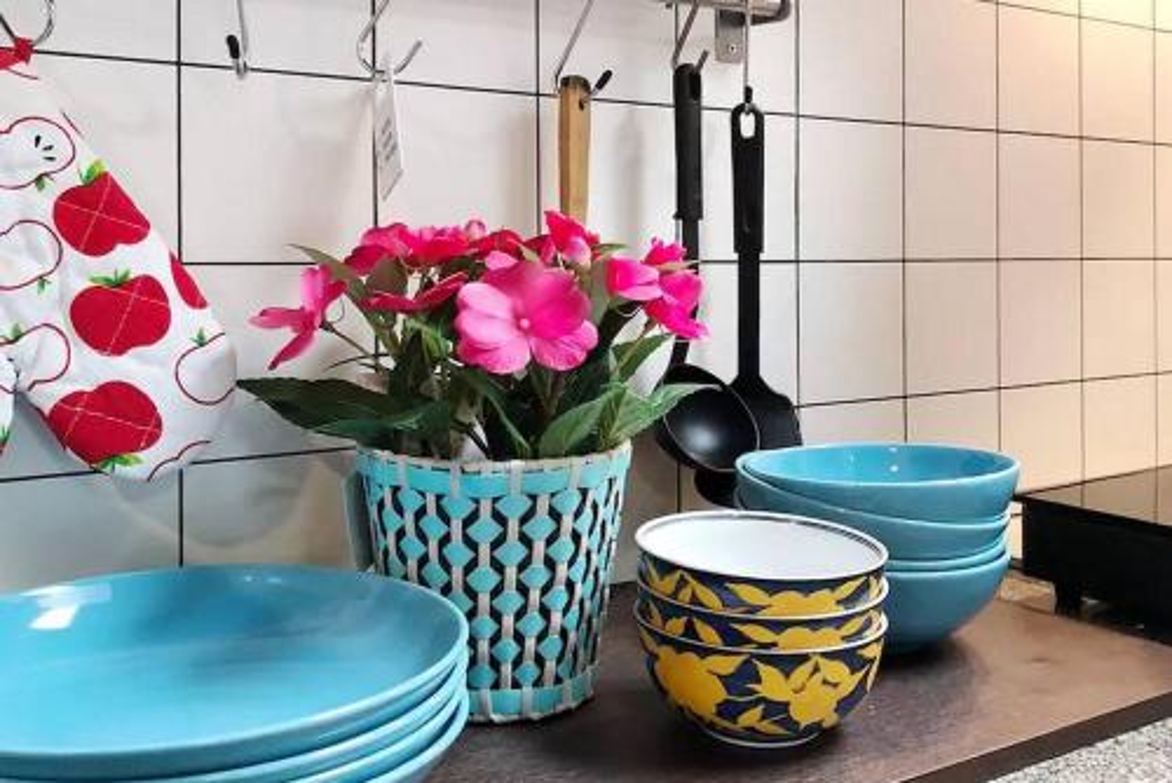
Input: Determine whether the stacked bowl at 903,516 is wider than 9 centimeters. Format: JSON
Output: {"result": true}
Input: Please estimate how far the potted plant at 495,425 lies from the teal patterned flower pot at 507,563. I need it in centimetres. Format: JSON
Output: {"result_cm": 7.2}
Input: How far does the turquoise ceramic bowl at 894,479 extend at its longest? I need it in centimetres. Format: JSON
Output: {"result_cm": 16.9}
